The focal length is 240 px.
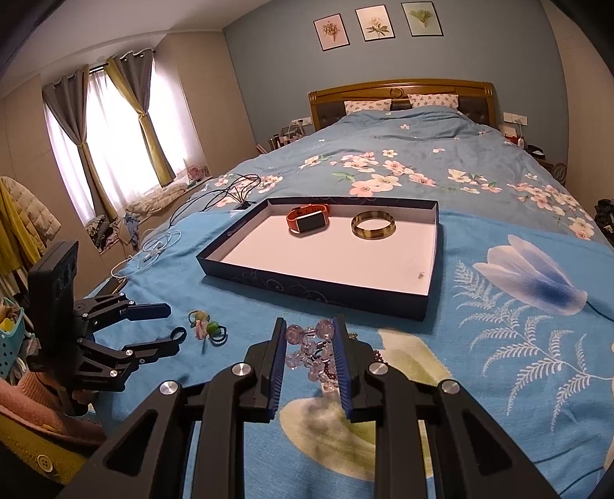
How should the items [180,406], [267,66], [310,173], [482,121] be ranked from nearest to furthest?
[180,406] < [310,173] < [482,121] < [267,66]

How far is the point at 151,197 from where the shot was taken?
198.9cm

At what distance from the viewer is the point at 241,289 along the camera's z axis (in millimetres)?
285

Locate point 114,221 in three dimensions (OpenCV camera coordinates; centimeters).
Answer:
(-183.5, -30.8, 173.6)

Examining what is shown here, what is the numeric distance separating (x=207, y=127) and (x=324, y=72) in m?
1.369

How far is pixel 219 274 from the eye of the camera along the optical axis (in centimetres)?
30.8

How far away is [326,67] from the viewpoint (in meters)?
1.909

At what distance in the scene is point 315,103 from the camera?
84.90 inches

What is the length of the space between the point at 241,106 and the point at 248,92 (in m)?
0.211

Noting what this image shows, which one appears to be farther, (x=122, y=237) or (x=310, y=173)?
(x=122, y=237)

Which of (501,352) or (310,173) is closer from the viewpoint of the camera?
(501,352)

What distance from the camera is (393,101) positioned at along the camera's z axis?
1732 mm

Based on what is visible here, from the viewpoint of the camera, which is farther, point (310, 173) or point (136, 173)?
point (136, 173)

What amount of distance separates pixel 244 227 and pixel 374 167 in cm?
49.3

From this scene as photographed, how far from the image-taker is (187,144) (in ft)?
7.635

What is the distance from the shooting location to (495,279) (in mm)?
194

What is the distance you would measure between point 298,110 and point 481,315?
272.8cm

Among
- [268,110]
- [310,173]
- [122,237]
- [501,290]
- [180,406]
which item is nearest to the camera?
[180,406]

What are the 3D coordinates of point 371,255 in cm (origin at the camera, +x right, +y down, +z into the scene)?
(7.6, 0.7, 27.9)

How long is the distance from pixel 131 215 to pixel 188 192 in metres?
0.656

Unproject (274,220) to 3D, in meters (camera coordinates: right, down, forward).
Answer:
(-0.058, -0.051, 0.422)

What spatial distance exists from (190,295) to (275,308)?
13.8cm

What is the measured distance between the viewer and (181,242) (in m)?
0.459
